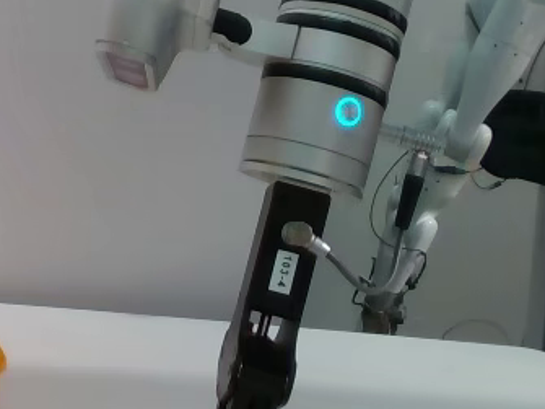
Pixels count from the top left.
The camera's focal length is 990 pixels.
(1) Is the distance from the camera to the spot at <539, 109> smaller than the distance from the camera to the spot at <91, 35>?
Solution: no
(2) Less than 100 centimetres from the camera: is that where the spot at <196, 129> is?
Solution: yes
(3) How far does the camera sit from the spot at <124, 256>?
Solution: 80.0 centimetres
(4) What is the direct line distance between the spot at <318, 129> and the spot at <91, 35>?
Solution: 42.8 centimetres
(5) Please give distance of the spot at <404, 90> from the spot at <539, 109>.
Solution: 42.5 centimetres
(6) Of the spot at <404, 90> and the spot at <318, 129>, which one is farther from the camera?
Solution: the spot at <404, 90>
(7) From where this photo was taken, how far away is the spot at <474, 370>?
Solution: 65.8 centimetres
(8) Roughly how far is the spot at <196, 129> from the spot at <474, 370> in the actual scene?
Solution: 28.4 centimetres
